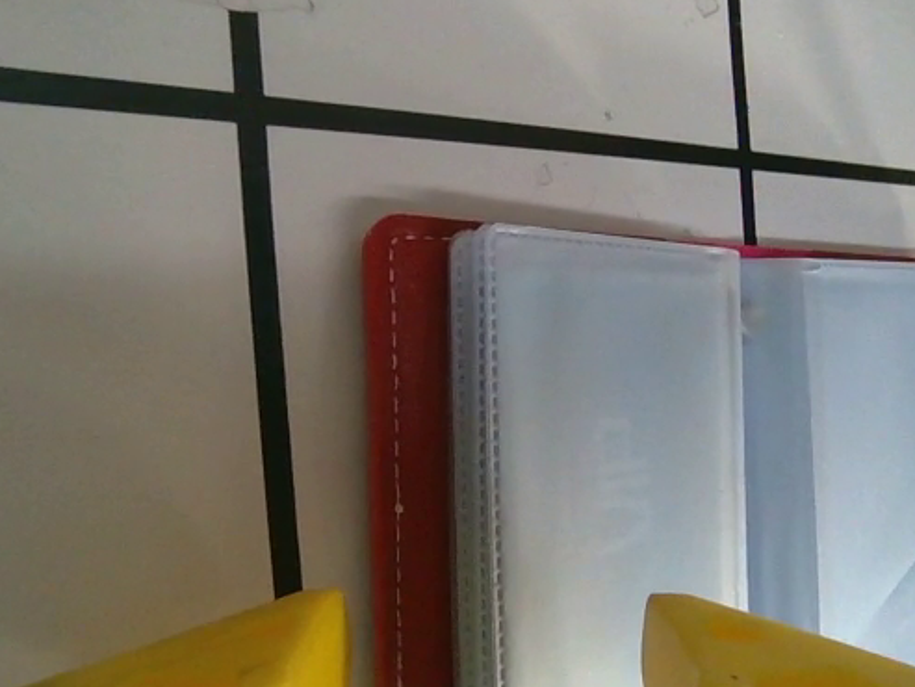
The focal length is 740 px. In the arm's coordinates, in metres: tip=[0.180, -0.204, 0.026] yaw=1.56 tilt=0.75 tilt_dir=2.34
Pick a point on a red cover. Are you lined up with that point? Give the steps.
Red cover: at (405, 249)
Spot straight below the gripper: (469, 616)
Offset right in the image ≈ -0.007 m
Offset up in the image ≈ 0.050 m
Image right, in the arm's axes = (cos(yaw), sin(yaw)) = (cos(1.56), sin(1.56)) = (0.011, 1.000)
Image up, in the arm's axes = (-sin(yaw), cos(yaw)) = (-1.000, 0.011)
Move = offset right × image right + offset up × image up = -0.007 × (0.011, 1.000) + 0.050 × (-1.000, 0.011) = (-0.050, -0.006) m
New position = tip + move = (0.180, -0.204) + (-0.050, -0.006) = (0.130, -0.210) m
Length of the move = √((-0.050)² + (-0.006)²) = 0.050 m
Lined up (within 0.02 m)? 0.050 ≥ 0.02, so no
